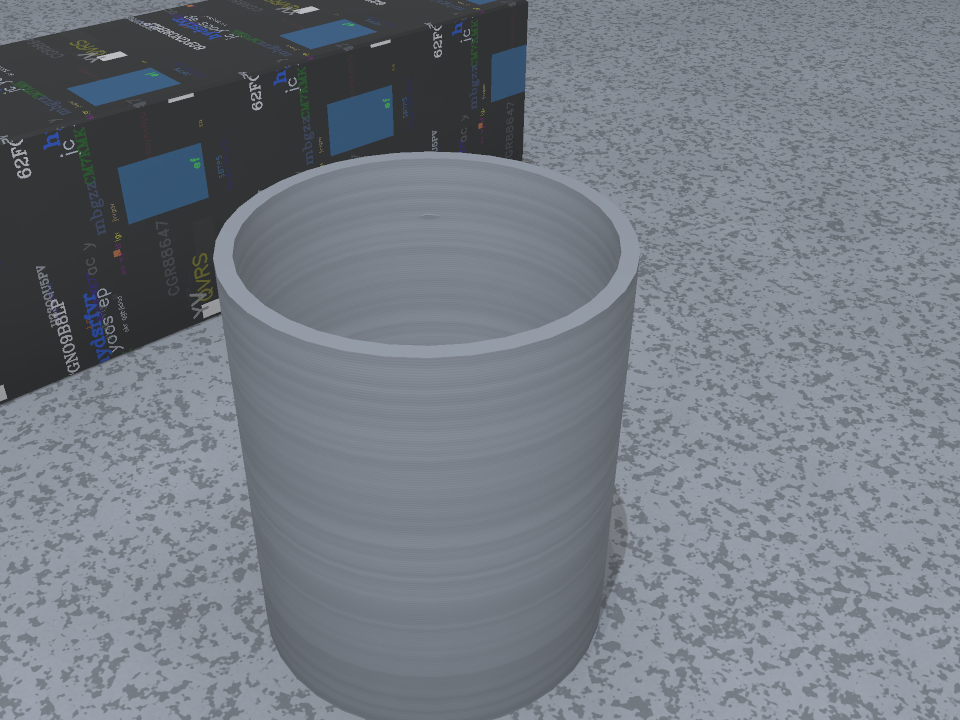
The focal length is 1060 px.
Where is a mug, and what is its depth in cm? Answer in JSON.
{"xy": [435, 452], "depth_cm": 15.6}
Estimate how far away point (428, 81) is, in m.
0.322
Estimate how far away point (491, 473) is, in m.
0.160
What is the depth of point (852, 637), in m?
0.212
